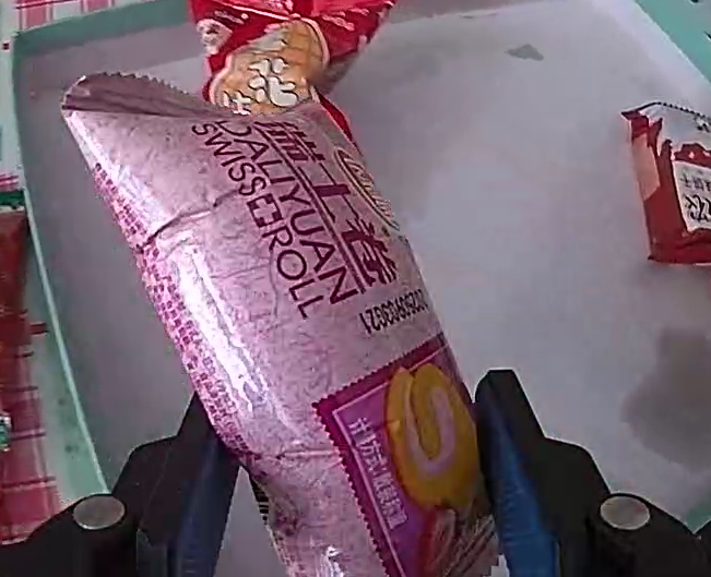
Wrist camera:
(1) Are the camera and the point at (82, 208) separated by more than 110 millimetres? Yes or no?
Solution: Yes.
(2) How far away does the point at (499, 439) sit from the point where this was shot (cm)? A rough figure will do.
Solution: 10 centimetres.
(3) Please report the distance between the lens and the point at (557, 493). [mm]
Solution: 84 millimetres.
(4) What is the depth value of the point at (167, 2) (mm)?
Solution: 218 millimetres.
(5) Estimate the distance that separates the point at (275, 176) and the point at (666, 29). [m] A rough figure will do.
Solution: 0.28 metres.
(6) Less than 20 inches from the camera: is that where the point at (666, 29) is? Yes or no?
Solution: Yes.
